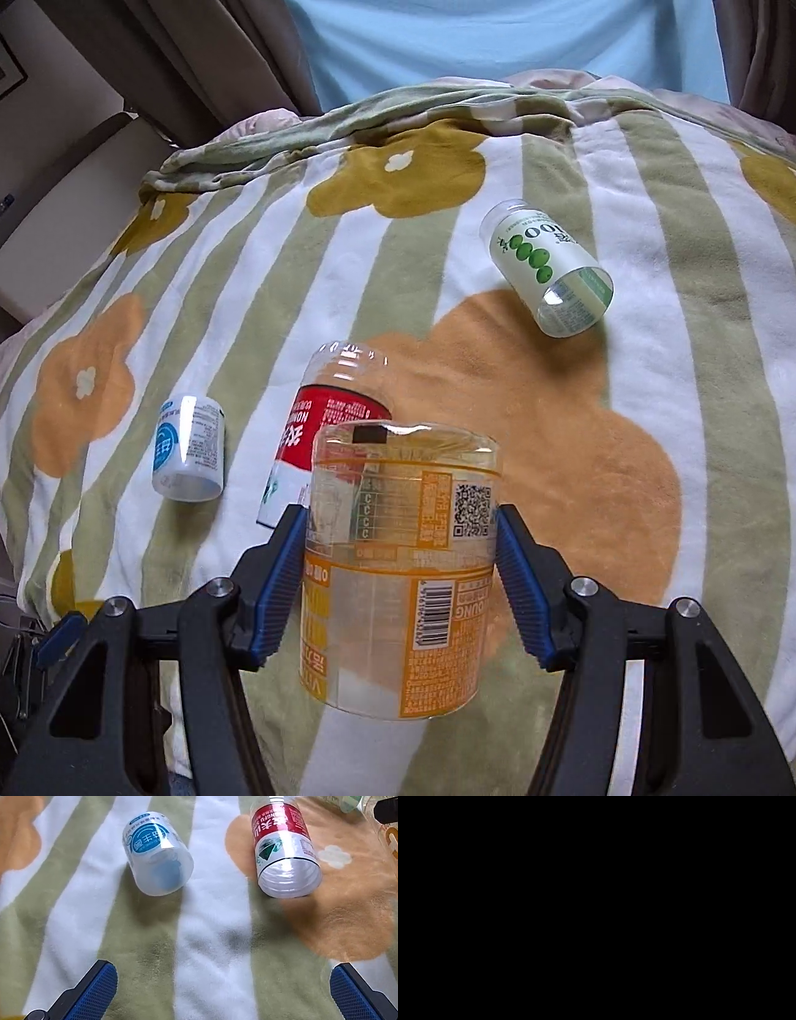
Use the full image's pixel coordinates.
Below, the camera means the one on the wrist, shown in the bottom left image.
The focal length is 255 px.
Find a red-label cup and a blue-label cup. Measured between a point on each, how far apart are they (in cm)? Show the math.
Red-label cup: pixel (284, 845), depth ≈ 22.9 cm
Blue-label cup: pixel (156, 856), depth ≈ 22.4 cm
Gap across the image ≈ 11.8 cm
Depth gap = 22.9 - 22.4 = 0.5 cm
Distance = √(gap across the image² + depth gap²) = √(11.8² + 0.5²) = 11.8 cm
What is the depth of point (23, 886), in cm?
24.3
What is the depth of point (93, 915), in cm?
22.7
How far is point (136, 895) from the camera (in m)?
0.25
